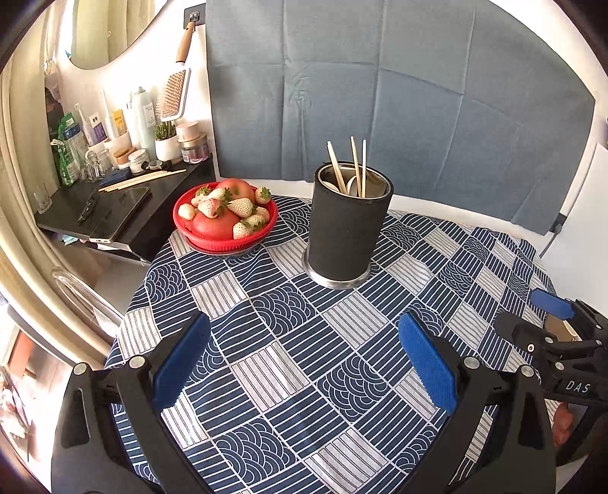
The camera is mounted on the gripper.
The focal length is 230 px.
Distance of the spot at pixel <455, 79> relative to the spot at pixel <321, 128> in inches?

around 13.3 in

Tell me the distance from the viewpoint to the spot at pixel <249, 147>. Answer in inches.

around 20.9 in

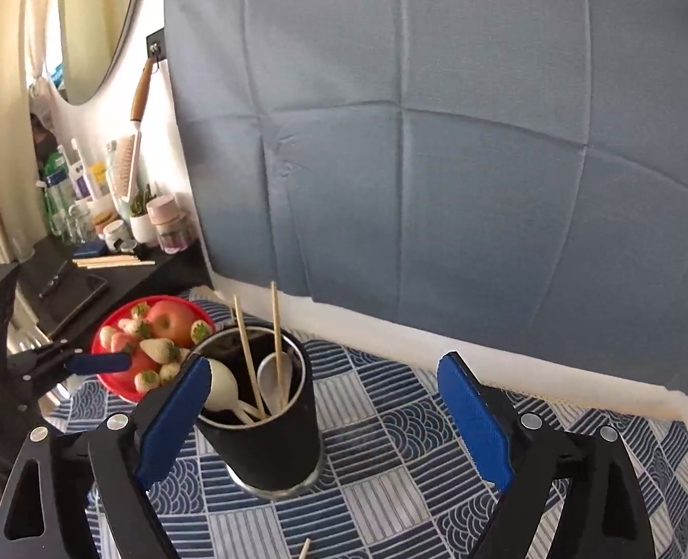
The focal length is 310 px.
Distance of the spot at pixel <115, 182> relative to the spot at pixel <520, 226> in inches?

around 23.1 in

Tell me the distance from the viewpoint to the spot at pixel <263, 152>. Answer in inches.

around 15.6 in

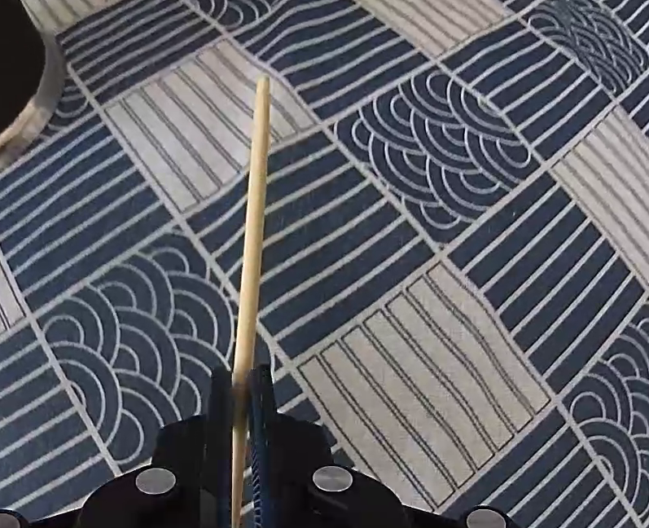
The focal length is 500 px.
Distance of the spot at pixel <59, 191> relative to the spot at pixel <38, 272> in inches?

around 1.5 in

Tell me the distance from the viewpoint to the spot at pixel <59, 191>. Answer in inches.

around 7.7 in

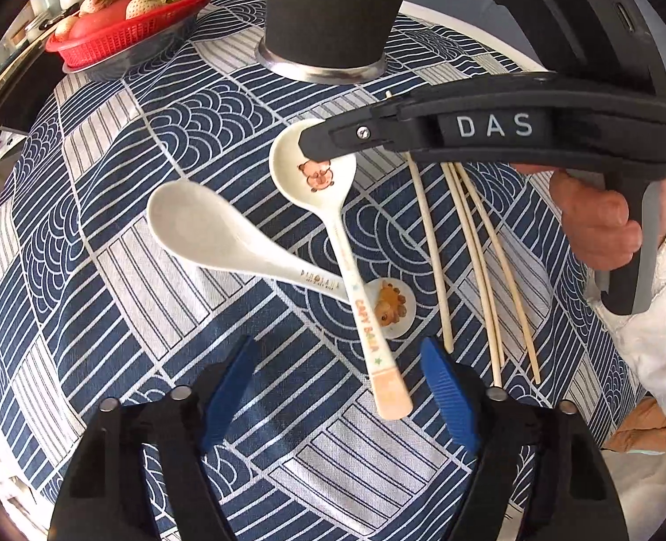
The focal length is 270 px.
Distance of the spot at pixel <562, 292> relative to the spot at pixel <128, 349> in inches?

around 11.8 in

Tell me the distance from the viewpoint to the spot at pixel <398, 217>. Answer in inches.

around 6.0 in

